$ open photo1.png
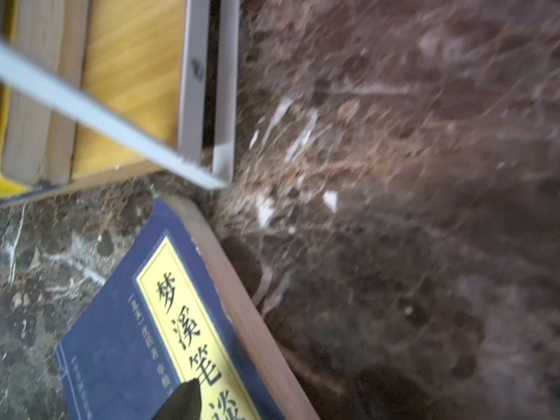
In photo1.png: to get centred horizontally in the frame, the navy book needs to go right.
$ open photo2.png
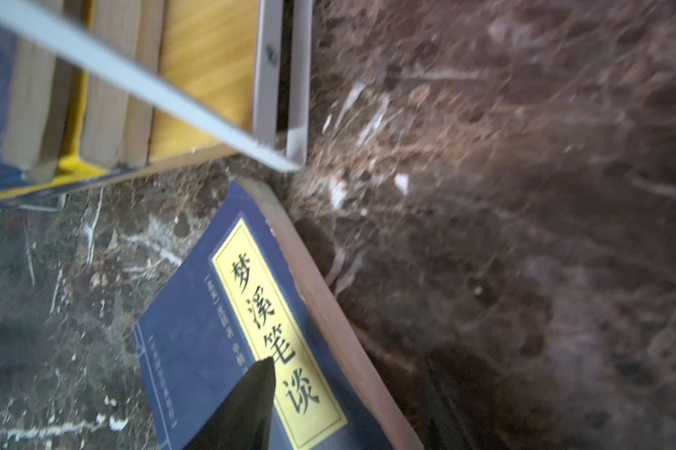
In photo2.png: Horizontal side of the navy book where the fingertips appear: right
